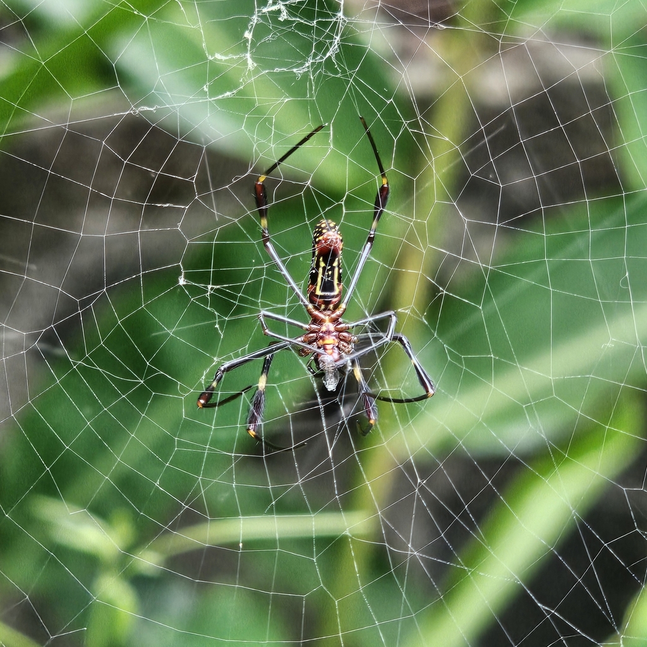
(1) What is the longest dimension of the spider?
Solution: ~6.3 centimeters
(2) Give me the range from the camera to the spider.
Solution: ~14.7 centimeters
